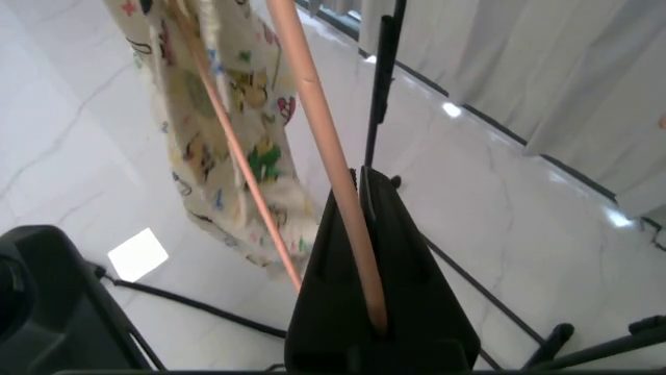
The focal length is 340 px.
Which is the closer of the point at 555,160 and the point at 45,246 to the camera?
the point at 45,246

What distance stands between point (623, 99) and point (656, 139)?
16.8 cm

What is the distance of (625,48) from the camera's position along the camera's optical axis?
1.012 meters

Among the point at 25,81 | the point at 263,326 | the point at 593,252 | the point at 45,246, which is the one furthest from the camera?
the point at 25,81

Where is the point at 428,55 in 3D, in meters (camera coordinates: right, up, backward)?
(0.461, 0.621, -1.571)

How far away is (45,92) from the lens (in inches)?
61.70

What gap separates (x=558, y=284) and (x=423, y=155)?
2.180ft

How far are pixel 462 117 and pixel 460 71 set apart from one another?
0.669ft

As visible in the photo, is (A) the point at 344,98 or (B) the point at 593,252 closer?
(B) the point at 593,252

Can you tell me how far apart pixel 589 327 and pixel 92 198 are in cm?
176.8

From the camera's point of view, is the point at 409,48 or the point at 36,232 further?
the point at 409,48

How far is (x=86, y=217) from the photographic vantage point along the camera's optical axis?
1203 mm

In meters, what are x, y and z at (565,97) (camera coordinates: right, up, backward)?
(0.840, 0.323, -1.184)

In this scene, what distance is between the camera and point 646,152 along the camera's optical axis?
1141 millimetres

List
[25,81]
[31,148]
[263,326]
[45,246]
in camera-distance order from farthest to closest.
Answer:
[25,81], [31,148], [263,326], [45,246]

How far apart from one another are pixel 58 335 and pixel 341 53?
1741 mm

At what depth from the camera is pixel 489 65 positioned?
4.512 ft

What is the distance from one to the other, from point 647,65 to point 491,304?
875mm

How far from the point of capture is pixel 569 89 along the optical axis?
1160 mm

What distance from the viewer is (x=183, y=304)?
104.9 cm

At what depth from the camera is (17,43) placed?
176.6 centimetres

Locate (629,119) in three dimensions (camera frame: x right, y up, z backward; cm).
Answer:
(102.0, 23.5, -112.9)

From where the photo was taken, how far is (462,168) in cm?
137.7
